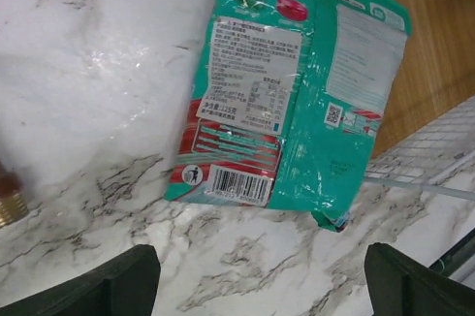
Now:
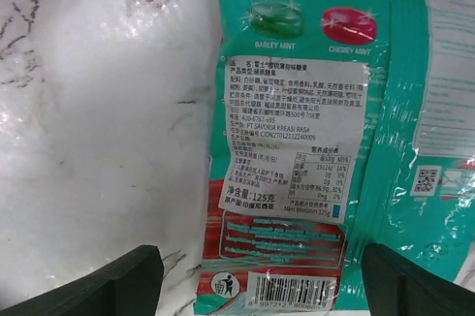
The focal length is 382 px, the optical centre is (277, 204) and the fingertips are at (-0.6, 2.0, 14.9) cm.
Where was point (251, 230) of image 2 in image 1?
[217, 133]
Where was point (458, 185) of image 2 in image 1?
[352, 124]
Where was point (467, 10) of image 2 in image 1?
[360, 18]
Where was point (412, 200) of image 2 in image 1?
[324, 126]
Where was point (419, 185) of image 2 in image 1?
[329, 117]
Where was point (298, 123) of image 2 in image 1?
[256, 63]
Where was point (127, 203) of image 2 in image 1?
[128, 107]
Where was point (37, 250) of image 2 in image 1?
[56, 126]
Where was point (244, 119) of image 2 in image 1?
[222, 57]
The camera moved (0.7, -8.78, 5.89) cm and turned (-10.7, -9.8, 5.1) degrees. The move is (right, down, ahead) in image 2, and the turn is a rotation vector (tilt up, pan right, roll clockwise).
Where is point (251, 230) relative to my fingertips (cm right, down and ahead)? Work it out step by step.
Match in image 1: (217, 133)
Lens distortion: small
With the camera's turn undone = (217, 133) rotated by (10.7, 9.8, -5.1) degrees = (272, 60)
Disparity in y = 60 − 230 = -170 px
Pixels from centre = 60 − 204 = -144 px
Depth = (focal length × move down − pixels from centre × move ahead) / disparity = (382 × (-8.78) − (-144) × 5.89) / (-170) = (-3353.96 − (-848.16)) / (-170) = -2505.8 / (-170) = 14.7 cm
Right of the camera = (x − centre x) × depth / focal length = (251 − 277) × 14.7 / 382 = -1.0 cm
Down from the camera = (y − centre y) × depth / focal length = (230 − 204) × 14.7 / 382 = 1.0 cm
From the fingertips = (right, down, depth) − fingertips = (-1.0, 1.0, 14.7) − (-0.6, 2.0, 14.9) = (-0.4, -1.0, -0.2) cm
Between the fingers? maybe
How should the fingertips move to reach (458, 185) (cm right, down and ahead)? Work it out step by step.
Match in image 1: (352, 124)
Lens distortion: small
With the camera's turn undone = (352, 124) rotated by (10.7, 9.8, -5.1) degrees = (418, 29)
Disparity in y = 29 − 185 = -156 px
Pixels from centre = 29 − 204 = -175 px
Depth = (focal length × move down − pixels from centre × move ahead) / disparity = (382 × (-8.78) − (-175) × 5.89) / (-156) = (-3353.96 − (-1030.75)) / (-156) = -2323.21 / (-156) = 14.9 cm
Right of the camera = (x − centre x) × depth / focal length = (458 − 277) × 14.9 / 382 = 7.1 cm
Down from the camera = (y − centre y) × depth / focal length = (185 − 204) × 14.9 / 382 = -0.7 cm
From the fingertips = (right, down, depth) − fingertips = (7.1, -0.7, 14.9) − (-0.6, 2.0, 14.9) = (7.7, -2.7, 0.0) cm
Between the fingers? no
